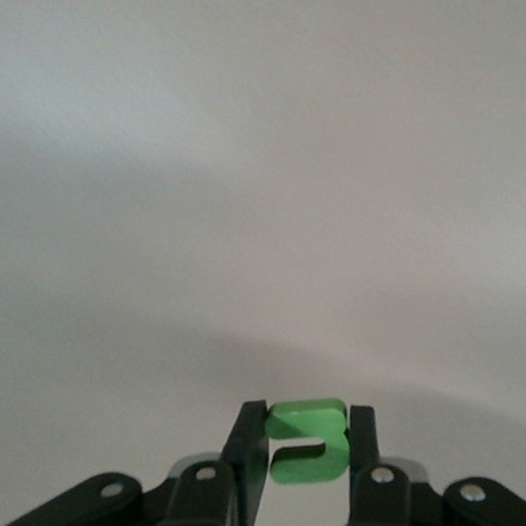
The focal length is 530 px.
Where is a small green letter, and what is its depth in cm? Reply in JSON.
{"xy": [315, 418], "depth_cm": 14.3}
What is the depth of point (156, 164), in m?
0.215
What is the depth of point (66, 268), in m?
0.220
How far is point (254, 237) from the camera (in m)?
0.216
